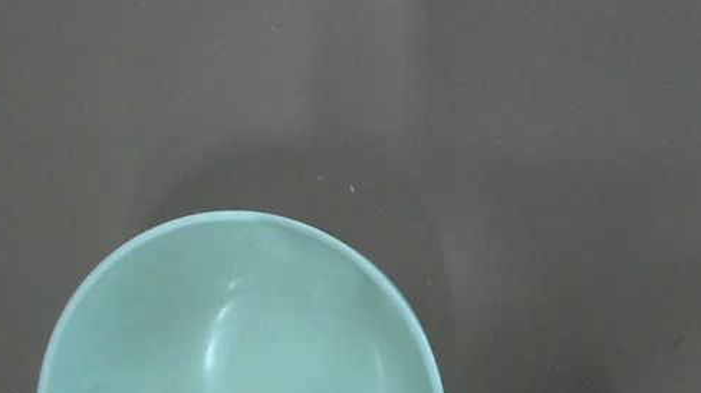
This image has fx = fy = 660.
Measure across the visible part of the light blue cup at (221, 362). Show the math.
Physical size ~ 12.6 cm
Edge pixels: (43, 362), (434, 362)
Size in pixels = 434 - 43 = 391 px
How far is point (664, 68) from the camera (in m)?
0.249
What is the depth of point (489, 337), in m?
0.255
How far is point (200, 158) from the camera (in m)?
0.271
